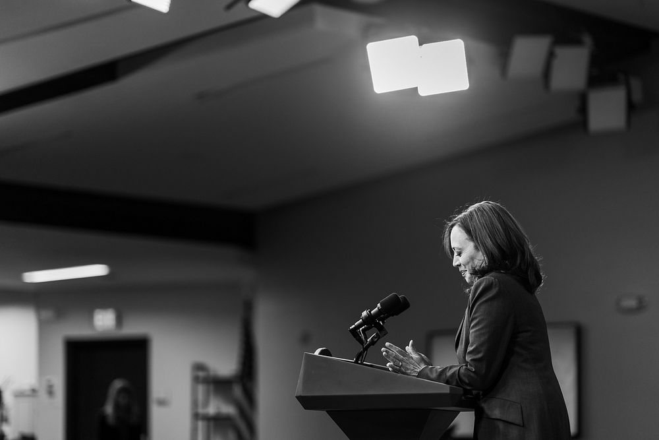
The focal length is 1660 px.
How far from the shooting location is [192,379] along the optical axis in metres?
18.1

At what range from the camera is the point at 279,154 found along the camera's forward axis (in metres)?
12.0

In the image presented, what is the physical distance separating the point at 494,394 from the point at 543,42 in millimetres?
5118

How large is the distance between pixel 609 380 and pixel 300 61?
2.98 metres

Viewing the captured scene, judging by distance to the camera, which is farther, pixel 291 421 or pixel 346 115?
pixel 291 421

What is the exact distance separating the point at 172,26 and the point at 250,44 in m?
1.18

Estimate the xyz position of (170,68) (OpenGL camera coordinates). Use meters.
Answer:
(-0.82, 0.78, -8.49)

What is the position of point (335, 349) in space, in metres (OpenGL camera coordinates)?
(0.05, -1.09, -13.94)

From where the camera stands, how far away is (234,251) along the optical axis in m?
15.4

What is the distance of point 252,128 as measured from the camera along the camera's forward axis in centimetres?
1083

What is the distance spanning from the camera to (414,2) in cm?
821

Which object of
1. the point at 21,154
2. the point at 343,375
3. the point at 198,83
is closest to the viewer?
the point at 343,375

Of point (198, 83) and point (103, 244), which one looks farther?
point (103, 244)

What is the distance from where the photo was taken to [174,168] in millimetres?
12383

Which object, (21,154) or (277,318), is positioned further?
(277,318)

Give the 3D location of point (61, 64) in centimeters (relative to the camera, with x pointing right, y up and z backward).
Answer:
(-122, 71, -755)

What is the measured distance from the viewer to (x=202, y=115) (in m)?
10.1

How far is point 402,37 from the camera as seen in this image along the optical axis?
7.24 metres

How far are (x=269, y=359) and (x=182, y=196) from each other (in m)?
2.05

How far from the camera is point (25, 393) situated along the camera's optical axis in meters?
12.5

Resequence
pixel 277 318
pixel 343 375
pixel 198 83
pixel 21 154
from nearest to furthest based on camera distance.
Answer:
pixel 343 375 → pixel 198 83 → pixel 21 154 → pixel 277 318

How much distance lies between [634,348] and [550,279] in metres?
1.25

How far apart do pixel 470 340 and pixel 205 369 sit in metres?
14.7
